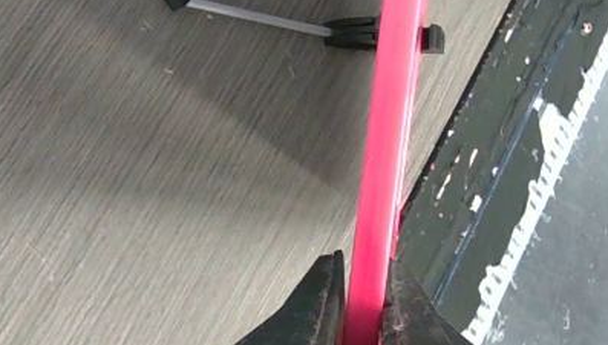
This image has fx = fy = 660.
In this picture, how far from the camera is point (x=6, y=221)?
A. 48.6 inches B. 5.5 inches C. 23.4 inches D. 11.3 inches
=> D
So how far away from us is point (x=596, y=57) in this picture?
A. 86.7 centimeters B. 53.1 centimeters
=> B
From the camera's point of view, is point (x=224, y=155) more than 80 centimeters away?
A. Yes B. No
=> B
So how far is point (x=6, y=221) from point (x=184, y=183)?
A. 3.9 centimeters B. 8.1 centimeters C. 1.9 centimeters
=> B
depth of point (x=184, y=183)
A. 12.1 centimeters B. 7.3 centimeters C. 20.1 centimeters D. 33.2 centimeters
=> D
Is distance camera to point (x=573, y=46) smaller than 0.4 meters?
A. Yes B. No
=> B
